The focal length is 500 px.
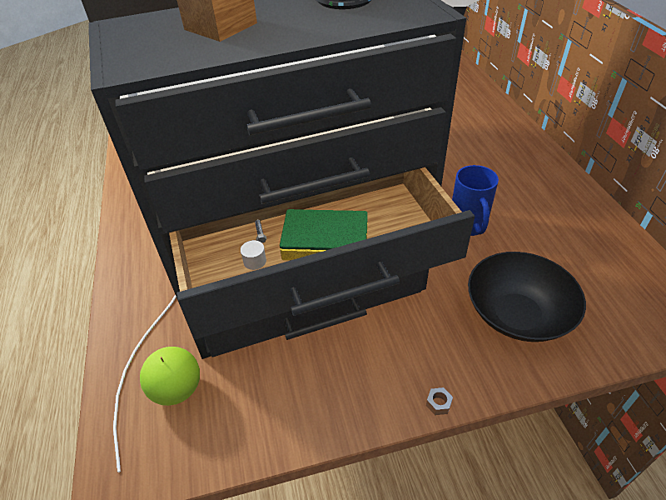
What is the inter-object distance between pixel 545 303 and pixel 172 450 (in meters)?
0.62

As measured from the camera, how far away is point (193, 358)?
0.73 meters

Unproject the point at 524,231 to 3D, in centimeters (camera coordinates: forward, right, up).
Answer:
(96.1, 36.6, 3.6)

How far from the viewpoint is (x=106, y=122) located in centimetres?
48.7

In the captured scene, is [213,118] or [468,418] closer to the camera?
[213,118]

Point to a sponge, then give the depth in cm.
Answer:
[320,231], 66.2 cm

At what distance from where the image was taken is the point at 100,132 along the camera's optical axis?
2.51m

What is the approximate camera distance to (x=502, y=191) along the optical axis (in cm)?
104.5

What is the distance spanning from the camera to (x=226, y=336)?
0.75 metres

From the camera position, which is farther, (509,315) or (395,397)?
(509,315)

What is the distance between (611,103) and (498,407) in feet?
2.10

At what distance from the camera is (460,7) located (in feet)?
2.69

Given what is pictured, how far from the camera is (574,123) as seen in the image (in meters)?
1.08

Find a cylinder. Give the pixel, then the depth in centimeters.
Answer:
(253, 255), 64.2 centimeters

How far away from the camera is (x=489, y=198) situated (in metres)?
0.90

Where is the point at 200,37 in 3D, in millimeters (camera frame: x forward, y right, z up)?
(534, -141, 225)

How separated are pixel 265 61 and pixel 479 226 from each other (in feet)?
1.90

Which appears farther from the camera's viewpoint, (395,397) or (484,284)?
(484,284)

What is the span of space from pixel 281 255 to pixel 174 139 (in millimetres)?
212

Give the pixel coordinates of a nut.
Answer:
[435,407]
